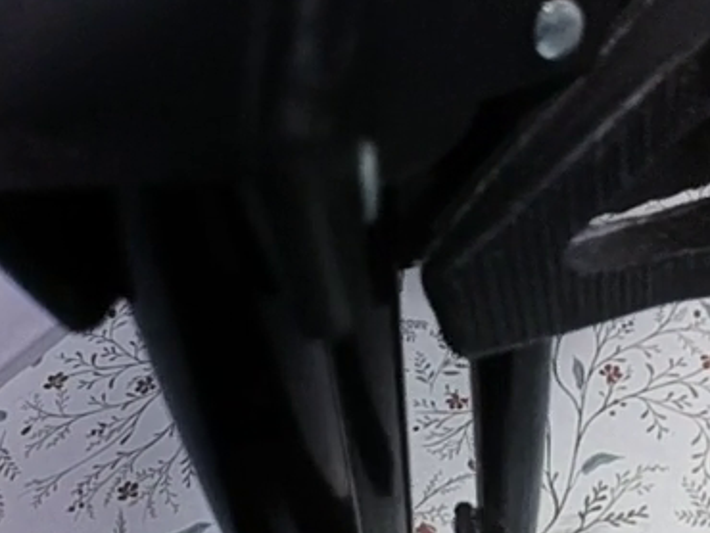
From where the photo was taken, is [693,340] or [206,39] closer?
[206,39]

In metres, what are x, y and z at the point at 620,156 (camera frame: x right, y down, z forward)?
(0.028, -0.011, 0.064)

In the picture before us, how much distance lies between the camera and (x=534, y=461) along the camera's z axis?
0.368 ft

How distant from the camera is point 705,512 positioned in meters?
0.318

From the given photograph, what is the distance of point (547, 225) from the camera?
0.067 metres

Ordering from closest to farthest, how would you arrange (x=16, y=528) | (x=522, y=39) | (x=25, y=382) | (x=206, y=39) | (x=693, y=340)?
1. (x=206, y=39)
2. (x=522, y=39)
3. (x=16, y=528)
4. (x=693, y=340)
5. (x=25, y=382)

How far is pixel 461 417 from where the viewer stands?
402mm

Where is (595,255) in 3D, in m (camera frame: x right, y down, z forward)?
(0.029, -0.001, 0.075)

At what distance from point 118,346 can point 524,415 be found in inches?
17.17

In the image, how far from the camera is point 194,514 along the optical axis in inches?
14.24

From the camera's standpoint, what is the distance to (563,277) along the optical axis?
72 mm

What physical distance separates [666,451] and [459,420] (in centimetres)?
13.1

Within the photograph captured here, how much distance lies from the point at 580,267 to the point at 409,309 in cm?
40.9

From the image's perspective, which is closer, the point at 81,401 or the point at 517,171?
the point at 517,171

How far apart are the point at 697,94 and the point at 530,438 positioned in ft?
0.216

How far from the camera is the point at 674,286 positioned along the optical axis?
0.260 feet

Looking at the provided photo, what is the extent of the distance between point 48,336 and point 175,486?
19.9 cm

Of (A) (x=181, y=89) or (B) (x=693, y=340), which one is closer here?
(A) (x=181, y=89)

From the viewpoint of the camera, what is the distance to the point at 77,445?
407 mm

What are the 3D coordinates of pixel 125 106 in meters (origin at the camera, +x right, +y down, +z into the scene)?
(-0.013, -0.009, 0.035)

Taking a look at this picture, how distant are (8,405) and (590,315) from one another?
0.472 meters

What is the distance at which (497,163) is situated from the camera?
6.7cm

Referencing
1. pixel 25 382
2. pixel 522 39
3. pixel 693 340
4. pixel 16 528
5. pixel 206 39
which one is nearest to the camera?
pixel 206 39
